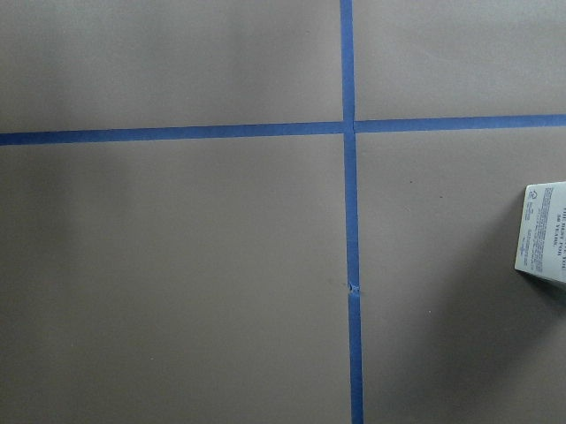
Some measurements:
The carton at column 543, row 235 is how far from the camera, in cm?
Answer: I'd say 30 centimetres.
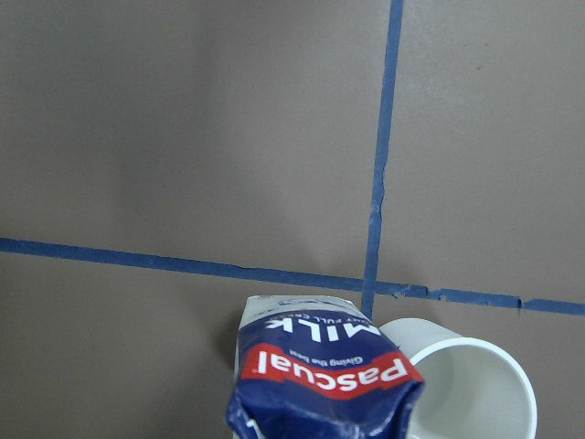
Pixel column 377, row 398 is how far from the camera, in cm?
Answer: I'd say 15 centimetres.
